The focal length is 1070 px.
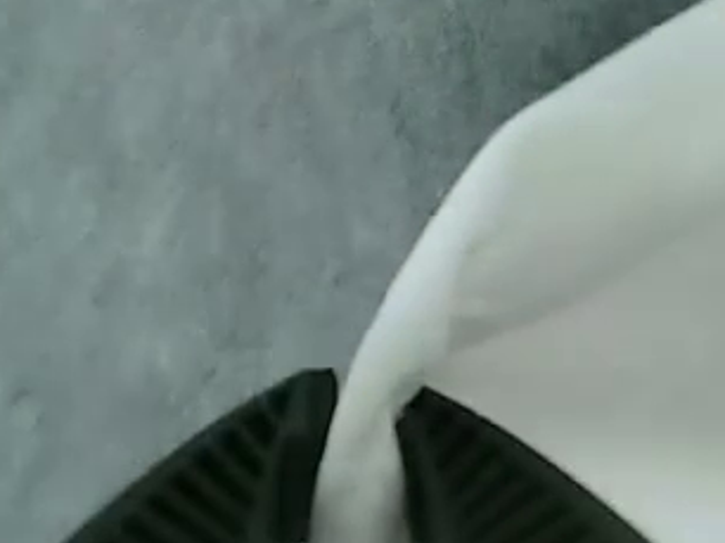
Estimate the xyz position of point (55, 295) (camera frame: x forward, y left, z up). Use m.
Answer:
(0.286, 0.080, -0.006)

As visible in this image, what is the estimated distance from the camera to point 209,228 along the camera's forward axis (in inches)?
10.62

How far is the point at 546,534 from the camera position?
0.333 ft

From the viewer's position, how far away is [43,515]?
0.278 m

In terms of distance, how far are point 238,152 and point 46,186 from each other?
5.9cm

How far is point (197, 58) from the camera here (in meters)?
0.277

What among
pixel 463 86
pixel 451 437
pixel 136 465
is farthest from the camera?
pixel 136 465

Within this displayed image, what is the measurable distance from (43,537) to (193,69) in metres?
0.124

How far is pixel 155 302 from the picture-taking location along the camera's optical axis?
27.3cm

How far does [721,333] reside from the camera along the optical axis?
18.5cm

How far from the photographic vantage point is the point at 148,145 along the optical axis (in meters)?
0.280

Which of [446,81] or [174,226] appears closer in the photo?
[446,81]

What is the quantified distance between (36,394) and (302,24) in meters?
0.117

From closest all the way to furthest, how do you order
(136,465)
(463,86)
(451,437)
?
(451,437) → (463,86) → (136,465)

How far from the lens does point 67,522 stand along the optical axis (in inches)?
10.84

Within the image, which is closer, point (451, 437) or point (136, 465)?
point (451, 437)

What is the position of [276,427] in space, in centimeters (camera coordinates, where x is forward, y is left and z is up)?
(12.2, 1.0, -1.8)

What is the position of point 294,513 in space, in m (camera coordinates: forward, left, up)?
(0.118, 0.007, -0.026)

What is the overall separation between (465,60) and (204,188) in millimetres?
74

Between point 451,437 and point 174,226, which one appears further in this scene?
point 174,226

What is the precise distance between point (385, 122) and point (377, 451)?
13.8 cm

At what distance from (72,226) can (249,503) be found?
0.628 ft

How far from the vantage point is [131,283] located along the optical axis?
0.908 ft
